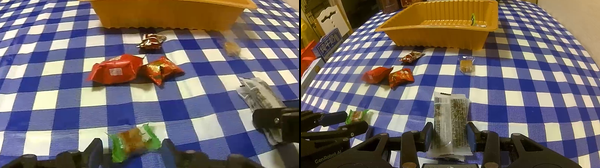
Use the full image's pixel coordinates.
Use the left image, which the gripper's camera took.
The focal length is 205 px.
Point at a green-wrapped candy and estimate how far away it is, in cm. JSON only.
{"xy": [134, 142], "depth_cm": 16.2}
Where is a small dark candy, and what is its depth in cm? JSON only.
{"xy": [150, 42], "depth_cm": 26.9}
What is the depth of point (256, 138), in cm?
17.6
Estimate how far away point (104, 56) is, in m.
0.269
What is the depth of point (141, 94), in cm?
22.2
